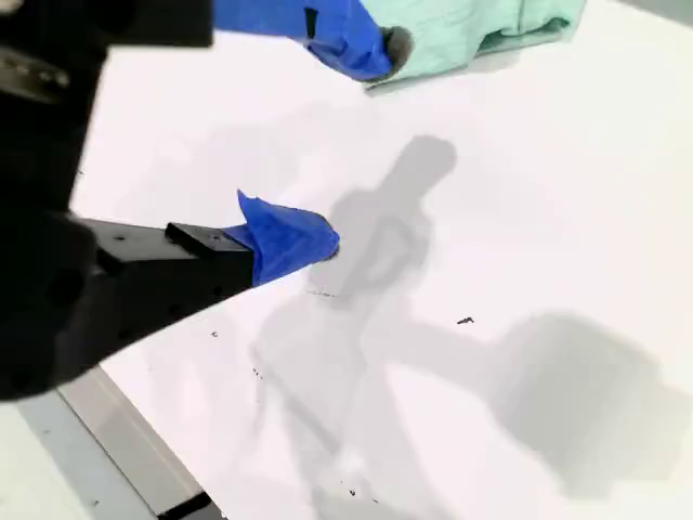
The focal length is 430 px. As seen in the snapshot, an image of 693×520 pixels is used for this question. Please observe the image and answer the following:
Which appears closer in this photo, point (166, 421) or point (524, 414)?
point (524, 414)

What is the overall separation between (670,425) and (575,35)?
10.0cm

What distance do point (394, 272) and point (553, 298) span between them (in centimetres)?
4.7

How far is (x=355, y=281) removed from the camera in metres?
0.145

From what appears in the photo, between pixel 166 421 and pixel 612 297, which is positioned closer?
pixel 612 297

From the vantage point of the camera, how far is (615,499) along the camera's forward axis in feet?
0.368

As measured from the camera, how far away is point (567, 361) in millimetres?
115

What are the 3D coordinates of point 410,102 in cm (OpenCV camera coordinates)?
(1.8, -4.9, 12.8)

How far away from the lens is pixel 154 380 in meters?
0.204

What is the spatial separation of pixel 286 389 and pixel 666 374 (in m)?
0.121

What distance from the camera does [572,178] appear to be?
0.110m

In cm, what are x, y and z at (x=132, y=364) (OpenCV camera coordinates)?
(-10.8, 4.9, 21.1)

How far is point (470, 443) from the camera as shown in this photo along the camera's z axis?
13.0 centimetres

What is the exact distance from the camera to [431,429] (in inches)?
5.37

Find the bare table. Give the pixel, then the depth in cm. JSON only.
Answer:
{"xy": [487, 217], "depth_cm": 12.1}

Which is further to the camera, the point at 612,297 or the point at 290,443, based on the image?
the point at 290,443

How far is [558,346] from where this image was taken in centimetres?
11.6

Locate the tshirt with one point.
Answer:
[487,26]

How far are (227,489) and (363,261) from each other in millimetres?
120
